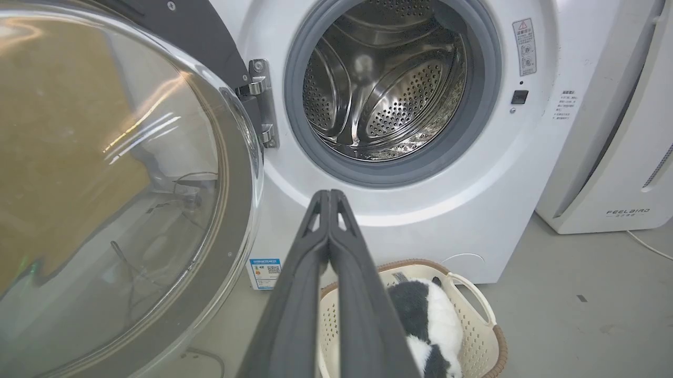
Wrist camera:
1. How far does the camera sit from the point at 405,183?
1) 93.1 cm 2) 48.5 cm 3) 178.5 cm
2
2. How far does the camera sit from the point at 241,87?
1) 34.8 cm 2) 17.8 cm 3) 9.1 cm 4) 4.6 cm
1
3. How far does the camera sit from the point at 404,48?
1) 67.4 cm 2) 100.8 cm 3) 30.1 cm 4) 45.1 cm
1
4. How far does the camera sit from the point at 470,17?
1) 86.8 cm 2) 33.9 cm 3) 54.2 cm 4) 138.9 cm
2
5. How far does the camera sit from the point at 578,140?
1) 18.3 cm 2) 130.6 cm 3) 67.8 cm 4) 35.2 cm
3
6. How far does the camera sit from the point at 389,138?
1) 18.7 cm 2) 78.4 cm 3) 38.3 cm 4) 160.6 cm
2
